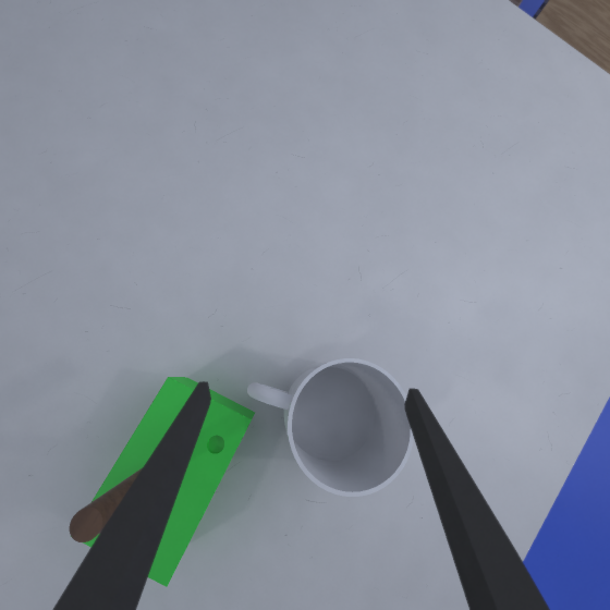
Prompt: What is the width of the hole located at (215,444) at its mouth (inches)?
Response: 0.4

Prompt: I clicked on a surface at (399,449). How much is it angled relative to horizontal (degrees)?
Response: 90

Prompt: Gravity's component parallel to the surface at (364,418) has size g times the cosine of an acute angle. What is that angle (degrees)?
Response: 90

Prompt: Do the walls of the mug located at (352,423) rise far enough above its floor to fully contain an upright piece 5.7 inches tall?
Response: no

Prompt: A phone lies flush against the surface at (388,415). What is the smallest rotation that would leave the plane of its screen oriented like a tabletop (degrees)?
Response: 90

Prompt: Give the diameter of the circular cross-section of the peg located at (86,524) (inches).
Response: 0.5

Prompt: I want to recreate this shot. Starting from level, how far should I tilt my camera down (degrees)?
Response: 74

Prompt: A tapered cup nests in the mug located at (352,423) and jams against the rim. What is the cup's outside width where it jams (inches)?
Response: 2.9

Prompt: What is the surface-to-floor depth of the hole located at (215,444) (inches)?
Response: 0.2

